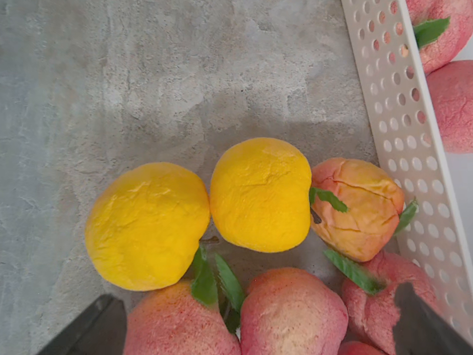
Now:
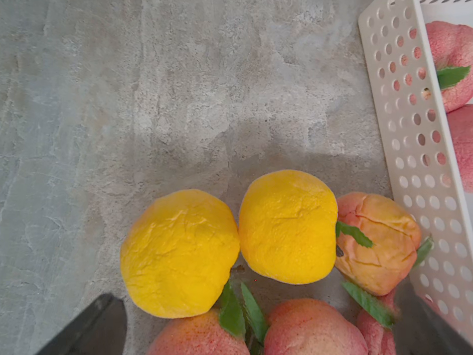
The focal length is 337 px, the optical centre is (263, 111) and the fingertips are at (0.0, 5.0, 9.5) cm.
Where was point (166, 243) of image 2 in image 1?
[127, 215]
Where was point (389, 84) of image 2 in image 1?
[369, 45]
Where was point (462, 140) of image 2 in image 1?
[446, 98]
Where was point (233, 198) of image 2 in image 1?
[209, 170]
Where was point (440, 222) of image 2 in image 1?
[423, 184]
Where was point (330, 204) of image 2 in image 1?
[302, 169]
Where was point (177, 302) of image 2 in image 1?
[142, 274]
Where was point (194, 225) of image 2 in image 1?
[157, 195]
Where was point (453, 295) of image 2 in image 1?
[438, 258]
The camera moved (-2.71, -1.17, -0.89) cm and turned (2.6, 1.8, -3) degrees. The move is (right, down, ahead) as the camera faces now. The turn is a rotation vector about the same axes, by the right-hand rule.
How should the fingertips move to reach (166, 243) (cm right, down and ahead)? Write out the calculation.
Same point in image 1: (127, 215)
Lens distortion: small
Corrected for the turn = (127, 215) rotated by (-2.6, -1.8, 3) degrees = (107, 226)
Disparity in x = 107 - 166 = -59 px
Pixels from centre = 107 - 263 = -156 px
Depth = (focal length * move right - pixels from centre * move ahead) / disparity = (337 * (-2.71) - (-156) * (-0.89)) / (-59) = (-913.27 - 138.84) / (-59) = -1052.11 / (-59) = 17.8 cm
Right of the camera: about -5.1 cm
Down from the camera: about 6.5 cm
Offset = (right, down, depth) - fingertips = (-5.1, 6.5, 17.8) - (0.0, 5.0, 9.5) = (-5.1, 1.5, 8.3) cm
Would closing now pinch that exact spot? no
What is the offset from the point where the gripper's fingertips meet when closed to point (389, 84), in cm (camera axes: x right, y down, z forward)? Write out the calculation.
Same point in image 1: (369, 45)
Lens distortion: small
Corrected for the turn = (369, 45) rotated by (-2.6, -1.8, 3) degrees = (360, 67)
Disparity in x = 360 - 389 = -29 px
Pixels from centre = 360 - 263 = 97 px
Depth = (focal length * move right - pixels from centre * move ahead) / disparity = (337 * (-2.71) - 97 * (-0.89)) / (-29) = (-913.27 - (-86.33)) / (-29) = -826.94 / (-29) = 28.5 cm
Right of the camera: about 10.7 cm
Down from the camera: about -2.1 cm
Offset = (right, down, depth) - fingertips = (10.7, -2.1, 28.5) - (0.0, 5.0, 9.5) = (10.7, -7.1, 19.0) cm
Would closing now pinch that exact spot? no
